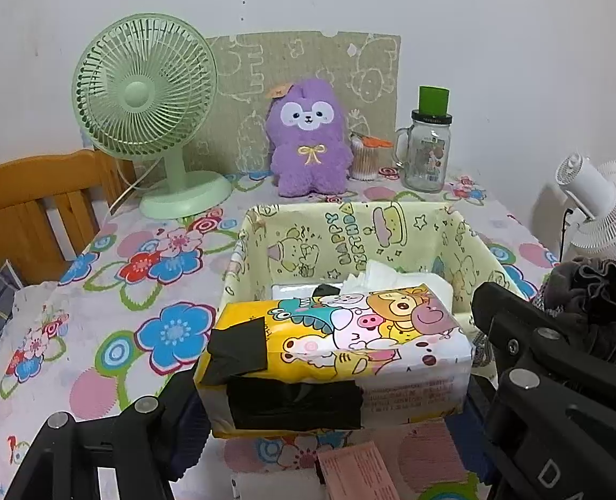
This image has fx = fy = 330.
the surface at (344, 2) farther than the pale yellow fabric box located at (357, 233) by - 181 mm
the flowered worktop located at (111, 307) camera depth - 327 mm
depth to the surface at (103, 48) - 314 mm
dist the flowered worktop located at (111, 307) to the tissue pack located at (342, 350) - 342 mm
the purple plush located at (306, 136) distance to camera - 517 mm
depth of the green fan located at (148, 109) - 370 mm
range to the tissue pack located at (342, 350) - 83 mm
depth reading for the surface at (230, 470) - 187 mm
